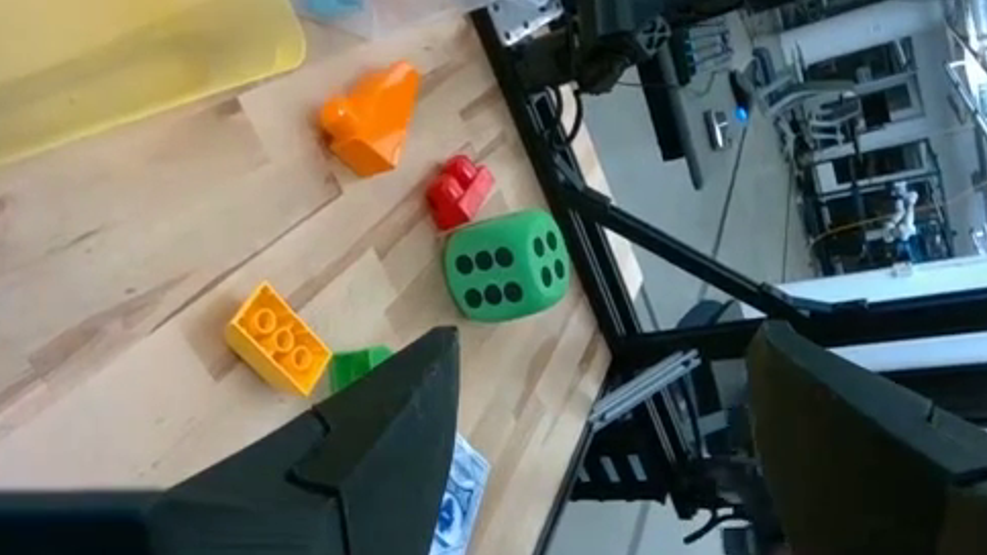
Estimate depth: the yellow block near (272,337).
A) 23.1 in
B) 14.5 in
B
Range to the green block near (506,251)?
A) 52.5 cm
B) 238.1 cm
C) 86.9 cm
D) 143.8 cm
A
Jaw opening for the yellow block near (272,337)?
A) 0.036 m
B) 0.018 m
A
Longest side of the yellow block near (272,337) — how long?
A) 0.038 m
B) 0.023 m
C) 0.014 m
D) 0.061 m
D
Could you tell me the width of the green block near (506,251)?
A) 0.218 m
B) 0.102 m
B
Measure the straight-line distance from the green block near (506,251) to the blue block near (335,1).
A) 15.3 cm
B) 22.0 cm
B
